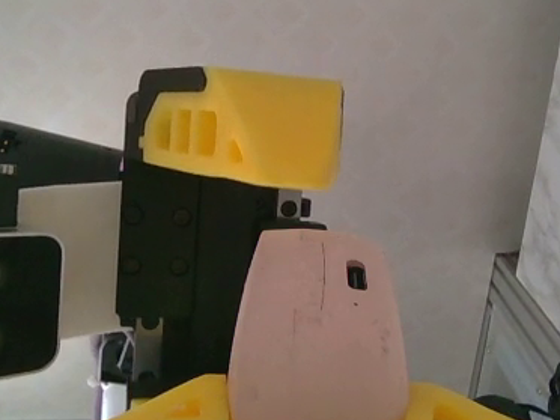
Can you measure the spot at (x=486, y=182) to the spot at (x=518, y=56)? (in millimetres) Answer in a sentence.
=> The Euclidean distance from the spot at (x=486, y=182) to the spot at (x=518, y=56) measures 167 mm.
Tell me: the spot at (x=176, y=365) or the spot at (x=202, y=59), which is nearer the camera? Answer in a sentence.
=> When the spot at (x=176, y=365) and the spot at (x=202, y=59) are compared by distance to the camera, the closer is the spot at (x=176, y=365).
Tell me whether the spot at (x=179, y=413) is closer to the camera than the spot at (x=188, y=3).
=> yes
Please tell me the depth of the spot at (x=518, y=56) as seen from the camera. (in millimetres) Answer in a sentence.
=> The range from the camera to the spot at (x=518, y=56) is 703 mm.
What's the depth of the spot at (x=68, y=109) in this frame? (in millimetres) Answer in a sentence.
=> Measured from the camera, the spot at (x=68, y=109) is 699 mm away.
